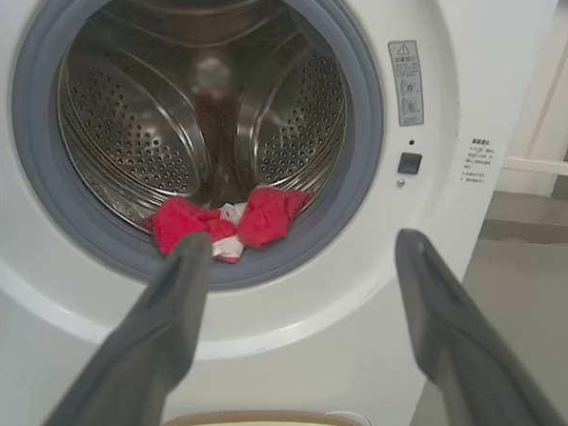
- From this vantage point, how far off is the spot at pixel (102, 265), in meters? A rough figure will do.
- I'd estimate 0.47 m.
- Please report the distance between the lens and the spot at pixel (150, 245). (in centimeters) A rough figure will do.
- It's about 50 cm away.
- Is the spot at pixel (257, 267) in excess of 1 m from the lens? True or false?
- False.
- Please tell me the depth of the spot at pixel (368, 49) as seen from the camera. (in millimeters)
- 407 mm or so.
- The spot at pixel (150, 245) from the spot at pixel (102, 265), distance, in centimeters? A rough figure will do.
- ~5 cm
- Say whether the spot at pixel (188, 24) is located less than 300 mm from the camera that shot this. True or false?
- False.
